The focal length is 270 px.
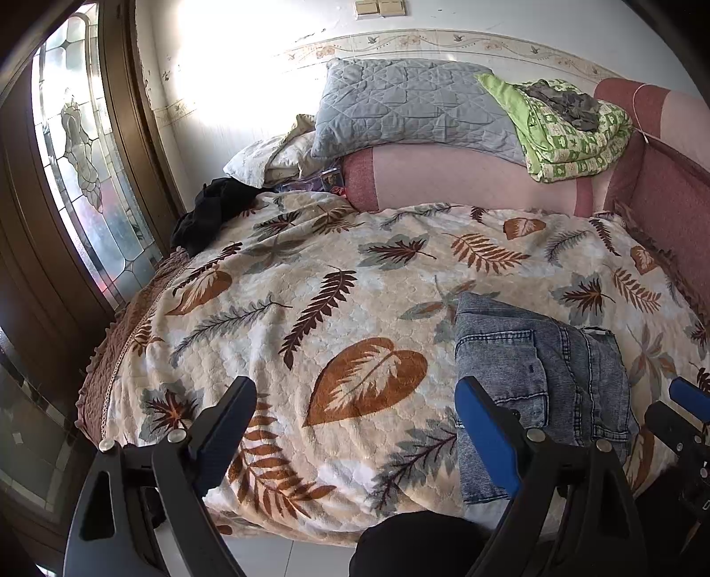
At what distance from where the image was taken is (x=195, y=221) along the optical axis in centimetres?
64.8

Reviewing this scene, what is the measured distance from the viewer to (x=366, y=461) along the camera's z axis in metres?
0.238

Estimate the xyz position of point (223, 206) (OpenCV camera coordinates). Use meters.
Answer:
(-0.398, -0.303, 0.725)

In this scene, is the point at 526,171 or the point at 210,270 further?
the point at 526,171

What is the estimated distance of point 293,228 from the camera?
61.1 centimetres

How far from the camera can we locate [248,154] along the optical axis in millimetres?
725

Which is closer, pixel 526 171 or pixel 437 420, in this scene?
pixel 437 420

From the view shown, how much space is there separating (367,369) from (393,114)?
630 mm

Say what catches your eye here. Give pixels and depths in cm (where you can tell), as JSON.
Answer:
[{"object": "green folded blanket", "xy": [573, 128]}, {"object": "pink headboard cushion", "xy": [466, 181], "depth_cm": 63.9}, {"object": "grey quilted pillow", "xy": [400, 106], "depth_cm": 56.7}, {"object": "glass-panelled door", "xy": [75, 177]}, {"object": "black garment", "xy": [208, 212], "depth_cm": 69.1}]

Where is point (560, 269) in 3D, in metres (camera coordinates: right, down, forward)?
(0.401, -0.071, 0.417)

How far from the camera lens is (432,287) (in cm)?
43.6

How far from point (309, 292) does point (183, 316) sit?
0.846ft

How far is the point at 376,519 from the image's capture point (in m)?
0.219

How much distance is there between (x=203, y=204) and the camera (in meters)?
0.694

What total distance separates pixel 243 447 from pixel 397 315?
0.901 ft

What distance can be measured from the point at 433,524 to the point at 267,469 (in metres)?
0.182

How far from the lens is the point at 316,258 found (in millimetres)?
544

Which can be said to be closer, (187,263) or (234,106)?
(187,263)
